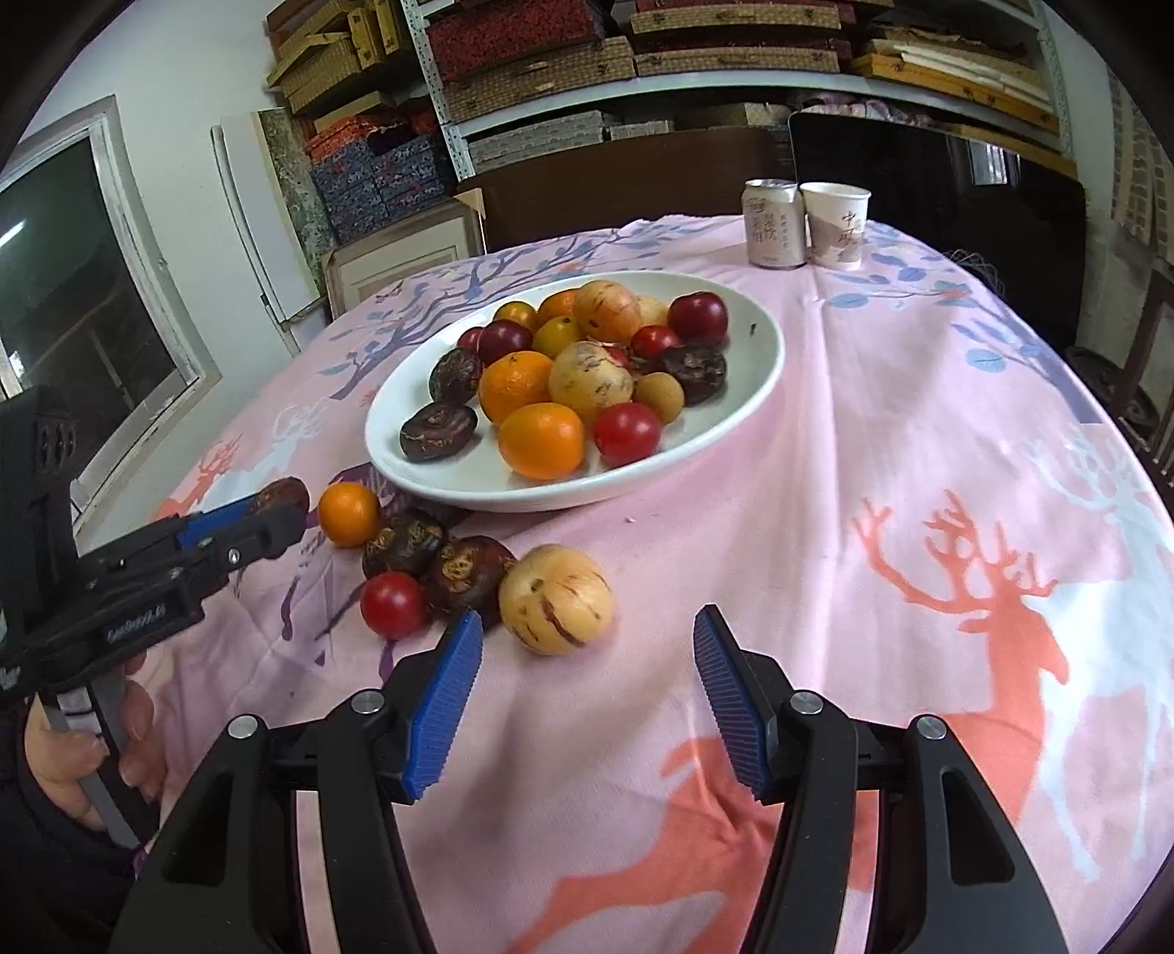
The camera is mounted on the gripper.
required jaw opening for the yellow fruit at column 556, row 601:
1.5 in.
point-to-point distance the yellow fruit at column 556, row 601–the drink can at column 772, row 203:
16.3 in.
deeper object, the yellow fruit at column 556, row 601 vs the drink can at column 772, row 203:
The drink can.
the white paper cup at column 837, row 210 camera distance:
12.3 in.
line length the white plate at column 475, row 478 to the white paper cup at column 837, row 210:
15.8 in.
